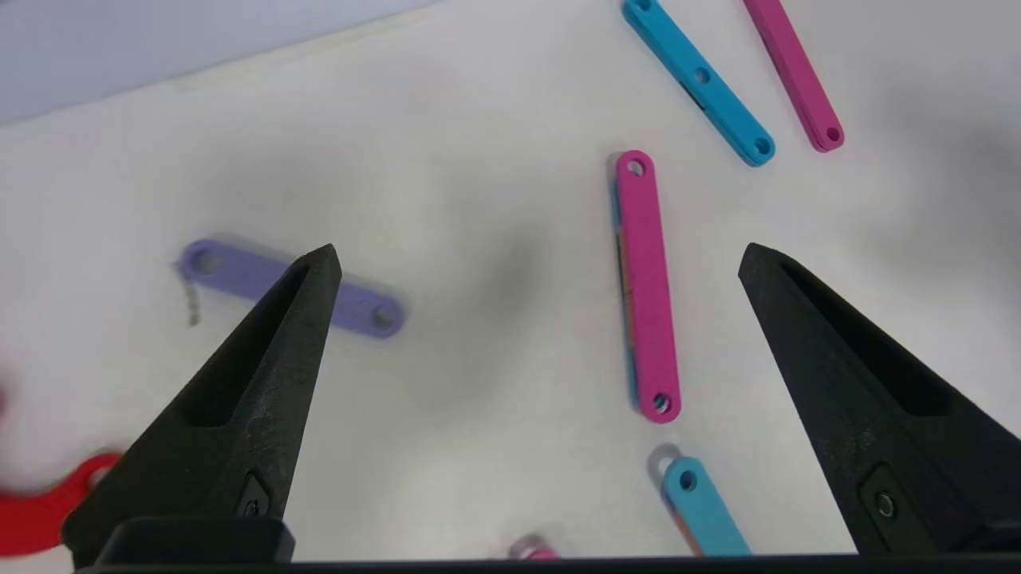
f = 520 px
measured depth of the pink strip located at (647,284): 24.0 cm
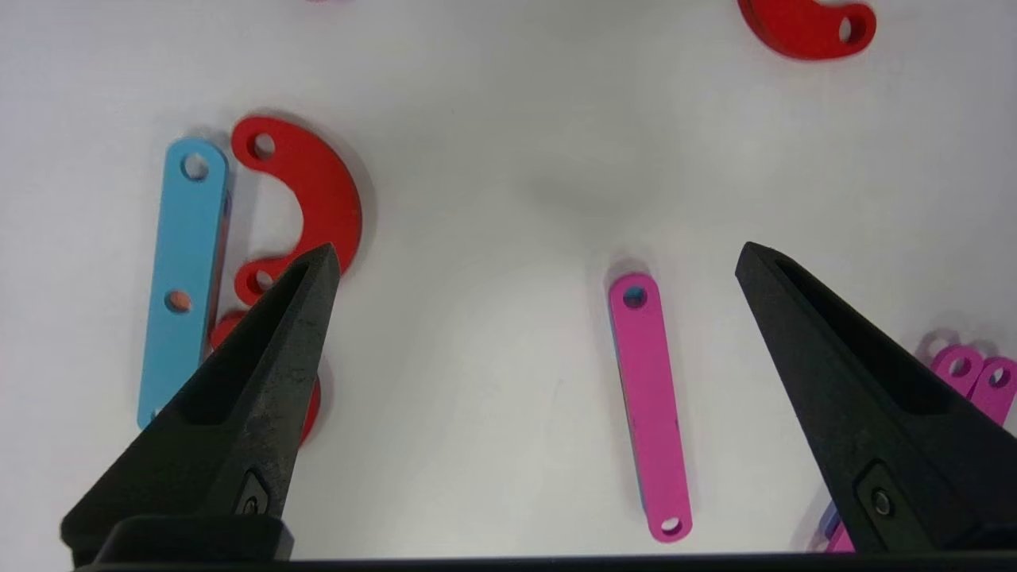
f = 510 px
measured depth of the pink strip located at (633,296): 20.9 cm
